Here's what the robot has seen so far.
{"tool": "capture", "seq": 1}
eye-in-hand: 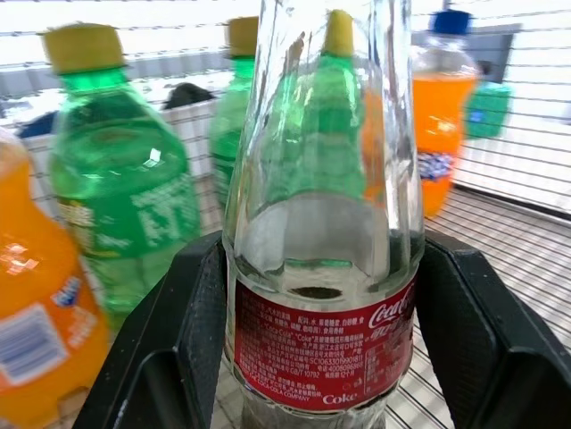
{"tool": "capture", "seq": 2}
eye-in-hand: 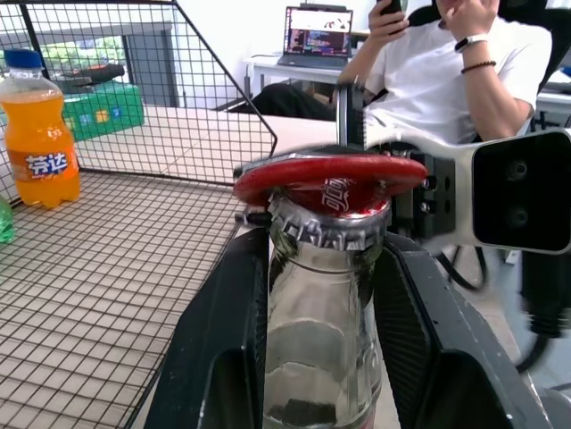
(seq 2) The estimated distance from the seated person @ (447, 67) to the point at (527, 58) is seventeen centimetres.
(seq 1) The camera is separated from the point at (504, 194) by thirty-five centimetres.
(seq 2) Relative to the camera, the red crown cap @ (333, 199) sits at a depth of seven centimetres.
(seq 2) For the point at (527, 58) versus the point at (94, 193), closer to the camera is the point at (94, 193).
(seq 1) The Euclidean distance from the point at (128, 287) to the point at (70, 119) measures eight centimetres.
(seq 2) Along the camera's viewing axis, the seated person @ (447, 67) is eighty-six centimetres out.
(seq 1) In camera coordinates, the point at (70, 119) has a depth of fourteen centimetres.
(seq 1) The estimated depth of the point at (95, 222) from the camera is fourteen centimetres.
